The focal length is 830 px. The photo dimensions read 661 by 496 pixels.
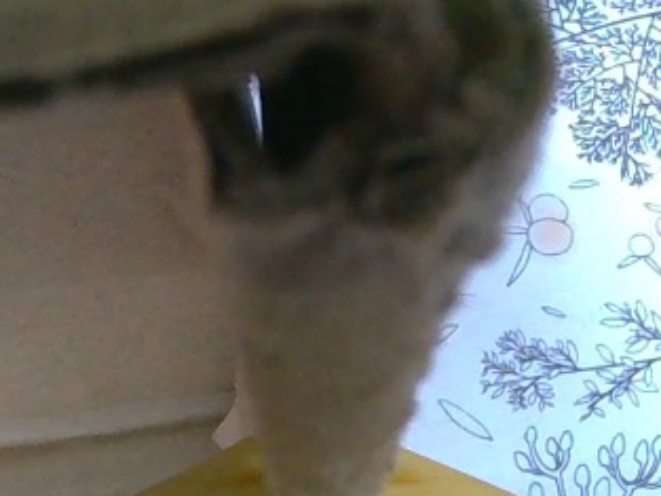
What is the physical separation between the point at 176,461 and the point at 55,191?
0.205 ft

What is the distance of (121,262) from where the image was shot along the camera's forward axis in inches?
6.96

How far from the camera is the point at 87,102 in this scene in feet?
0.583

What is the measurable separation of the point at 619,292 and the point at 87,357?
122 millimetres

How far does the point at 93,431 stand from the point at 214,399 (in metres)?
0.025

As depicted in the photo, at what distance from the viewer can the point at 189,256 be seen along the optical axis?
0.587ft

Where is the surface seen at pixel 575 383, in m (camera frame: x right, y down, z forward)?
(0.055, 0.030, 0.191)

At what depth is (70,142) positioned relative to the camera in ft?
0.580

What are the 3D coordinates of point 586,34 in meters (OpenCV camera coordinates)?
(0.066, -0.055, 0.209)

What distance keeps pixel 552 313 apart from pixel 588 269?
0.014 metres

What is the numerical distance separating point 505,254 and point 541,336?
0.020m

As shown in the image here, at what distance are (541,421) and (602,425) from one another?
0.047ft

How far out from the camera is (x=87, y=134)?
17.7cm

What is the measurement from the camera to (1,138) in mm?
175

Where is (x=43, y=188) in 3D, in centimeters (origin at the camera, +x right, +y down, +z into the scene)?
(-6.2, -1.3, 17.6)

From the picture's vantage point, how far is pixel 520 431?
187 millimetres

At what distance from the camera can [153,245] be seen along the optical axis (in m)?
0.178

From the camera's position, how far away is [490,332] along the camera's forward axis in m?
0.191
